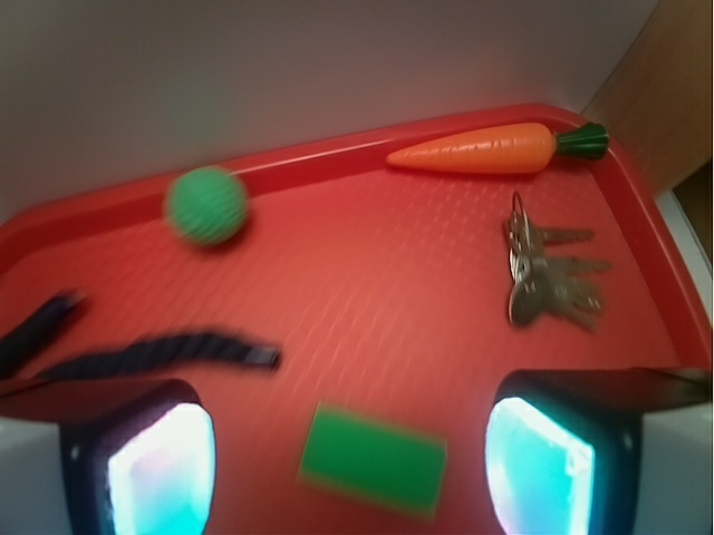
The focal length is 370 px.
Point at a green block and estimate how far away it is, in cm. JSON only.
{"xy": [372, 461], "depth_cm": 16.4}
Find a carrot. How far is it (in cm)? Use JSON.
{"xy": [491, 148], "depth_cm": 20.2}
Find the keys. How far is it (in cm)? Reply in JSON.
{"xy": [547, 273], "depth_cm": 19.4}
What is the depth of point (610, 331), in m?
0.19
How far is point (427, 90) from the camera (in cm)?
19.5
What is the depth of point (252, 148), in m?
0.21
